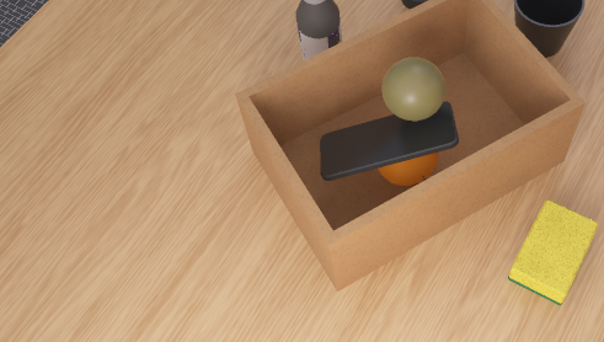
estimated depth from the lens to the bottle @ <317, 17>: 85.8 cm
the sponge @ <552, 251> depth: 78.8 cm
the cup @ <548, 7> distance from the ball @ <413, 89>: 29.1 cm
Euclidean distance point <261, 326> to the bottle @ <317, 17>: 33.7 cm
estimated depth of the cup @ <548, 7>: 94.7 cm
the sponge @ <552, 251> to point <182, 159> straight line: 43.1 cm
